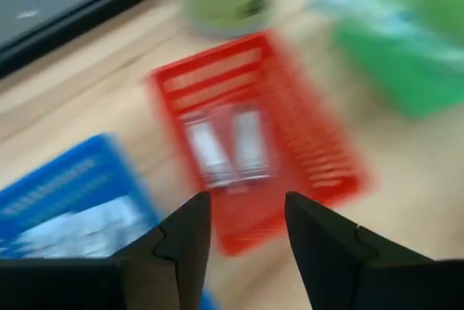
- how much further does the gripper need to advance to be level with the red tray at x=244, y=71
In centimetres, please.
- The along-axis distance from the fingertips to the red tray at x=244, y=71 works out to 17.1 centimetres.
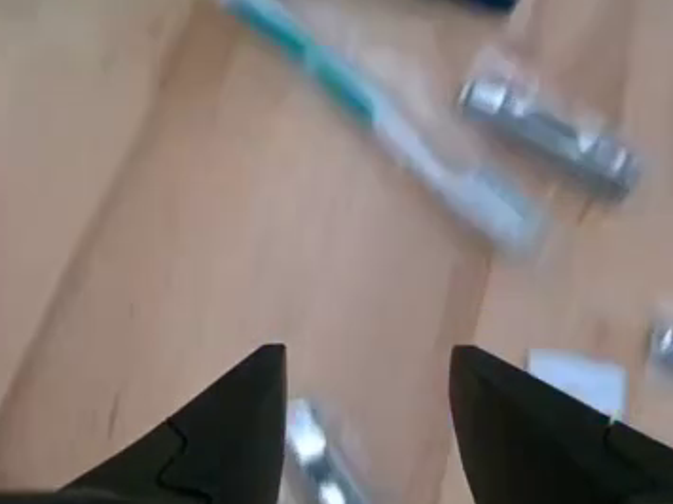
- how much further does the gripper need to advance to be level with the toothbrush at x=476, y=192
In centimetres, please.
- The along-axis distance from the fingertips to the toothbrush at x=476, y=192 works out to 13.1 centimetres.
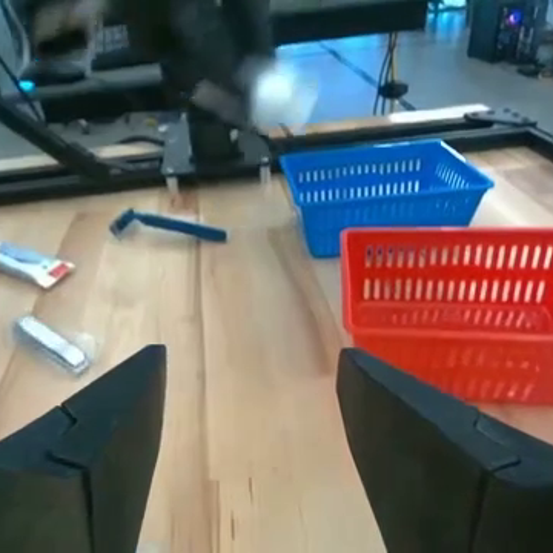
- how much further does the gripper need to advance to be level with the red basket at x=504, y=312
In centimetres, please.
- The along-axis distance from the fingertips to the red basket at x=504, y=312 works out to 20.9 centimetres.
